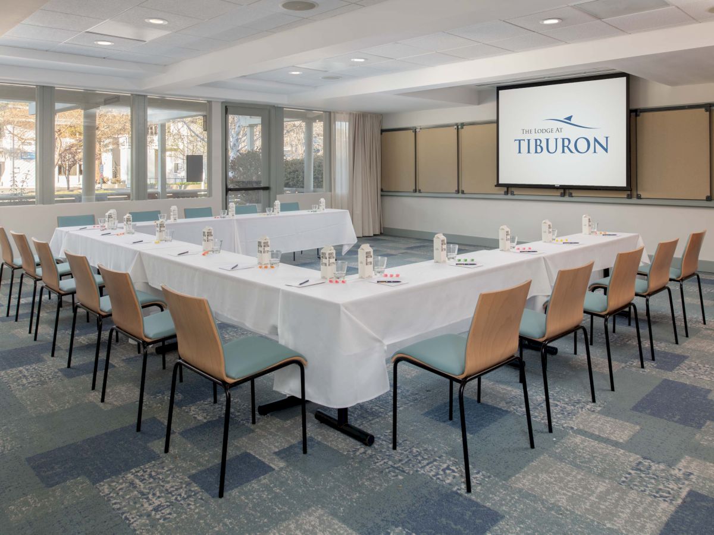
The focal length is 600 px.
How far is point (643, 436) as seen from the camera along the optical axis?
124 inches

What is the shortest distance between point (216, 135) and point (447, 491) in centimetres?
849

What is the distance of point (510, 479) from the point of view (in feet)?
8.86

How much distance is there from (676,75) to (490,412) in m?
5.93

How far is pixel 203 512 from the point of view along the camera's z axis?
8.02 ft

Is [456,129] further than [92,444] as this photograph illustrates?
Yes

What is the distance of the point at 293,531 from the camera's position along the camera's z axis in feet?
7.59

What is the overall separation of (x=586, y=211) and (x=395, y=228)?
4151mm

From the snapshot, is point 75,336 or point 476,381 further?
point 75,336

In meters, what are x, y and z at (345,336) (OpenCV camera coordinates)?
(-0.05, 0.33, 2.86)

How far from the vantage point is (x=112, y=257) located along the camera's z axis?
5.05m

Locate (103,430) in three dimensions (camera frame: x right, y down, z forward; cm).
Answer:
(-136, 88, 321)

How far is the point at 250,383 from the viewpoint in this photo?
3.77m

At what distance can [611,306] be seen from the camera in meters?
3.95

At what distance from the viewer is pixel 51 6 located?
16.9 ft

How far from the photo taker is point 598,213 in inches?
356

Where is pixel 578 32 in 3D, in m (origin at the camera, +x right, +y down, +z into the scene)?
(2.29, -2.43, 6.18)

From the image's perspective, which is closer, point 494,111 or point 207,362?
point 207,362

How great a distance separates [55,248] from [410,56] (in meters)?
4.61

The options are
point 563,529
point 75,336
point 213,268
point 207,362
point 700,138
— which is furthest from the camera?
point 700,138

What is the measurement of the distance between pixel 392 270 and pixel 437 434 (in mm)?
1066

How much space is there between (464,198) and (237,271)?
7797mm

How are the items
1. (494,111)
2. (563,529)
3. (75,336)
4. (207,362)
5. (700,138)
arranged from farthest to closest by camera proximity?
(494,111) → (700,138) → (75,336) → (207,362) → (563,529)
